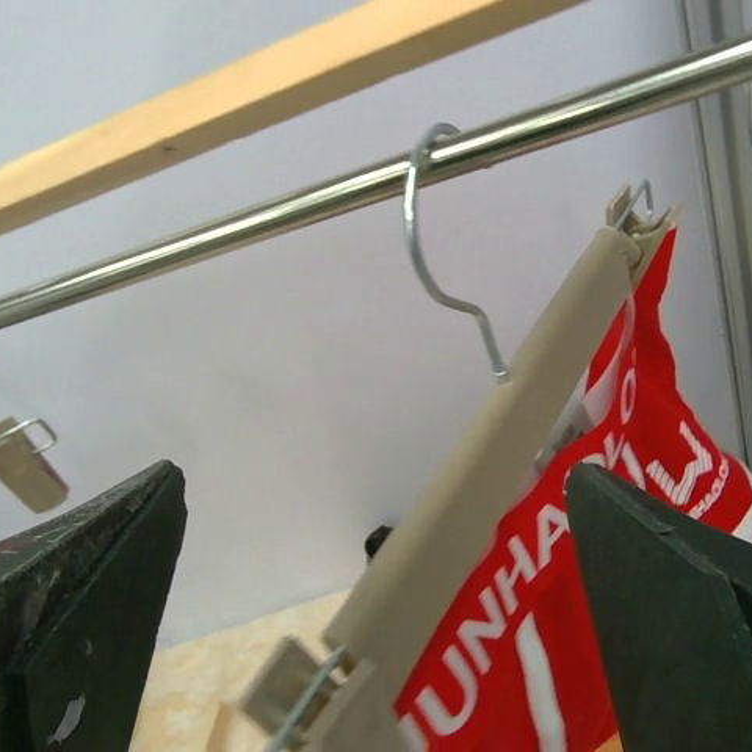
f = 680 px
### Relative to the gripper, how far over to the left or right is the bar at (x=679, y=86)? (in cm)
Right: 6.6 cm

### Fingertips: closer than 3 cm to the metal hook at (x=415, y=157)?
Nope

### Would moving the gripper 3 cm in its pointing direction leave it still before the bar at (x=679, y=86)?
Yep

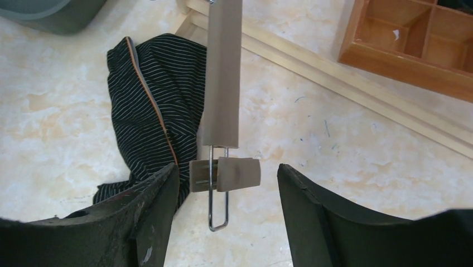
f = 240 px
### Relative to the gripper, how far over to the left or right is the black striped underwear at (x=157, y=76)? (in cm)
Left: 10.2 cm

### Would moving the gripper 13 cm in its pointing direction leave it still before the black striped underwear at (x=157, y=76)?
Yep

